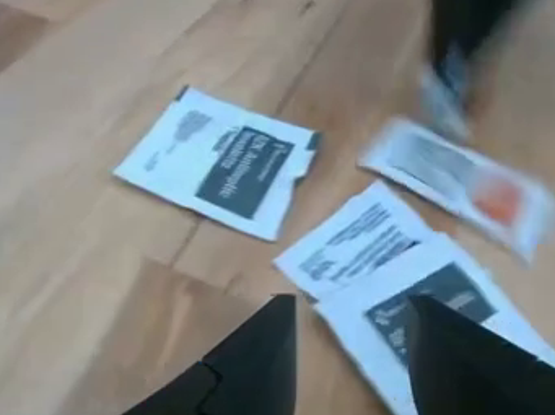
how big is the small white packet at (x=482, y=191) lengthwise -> about 69mm
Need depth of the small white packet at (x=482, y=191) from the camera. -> about 188mm
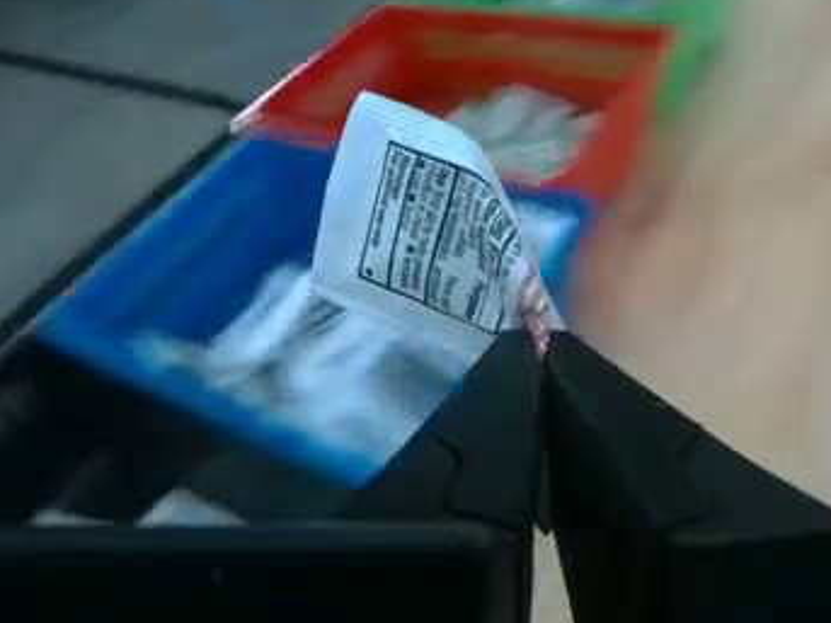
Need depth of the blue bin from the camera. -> about 295mm
